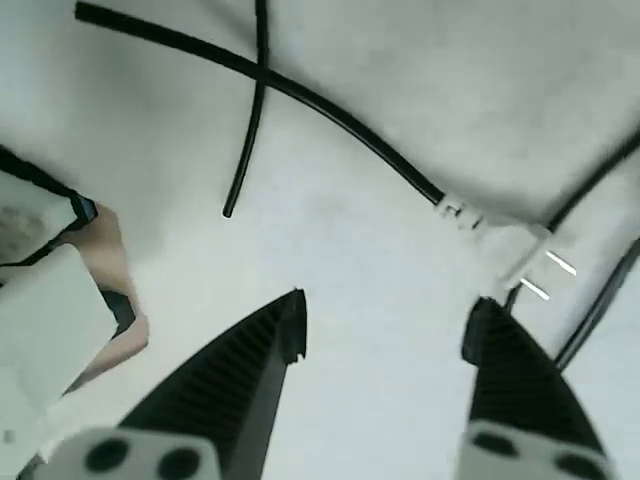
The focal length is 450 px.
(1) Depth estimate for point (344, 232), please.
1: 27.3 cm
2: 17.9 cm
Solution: 2
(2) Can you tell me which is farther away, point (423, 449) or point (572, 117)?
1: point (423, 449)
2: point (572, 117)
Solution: 1
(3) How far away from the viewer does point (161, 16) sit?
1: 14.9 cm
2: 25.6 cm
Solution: 1
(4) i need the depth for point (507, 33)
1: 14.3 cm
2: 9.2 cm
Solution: 1
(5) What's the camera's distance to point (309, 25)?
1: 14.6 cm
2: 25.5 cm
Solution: 1
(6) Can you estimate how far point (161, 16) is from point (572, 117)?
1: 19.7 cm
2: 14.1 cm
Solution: 2
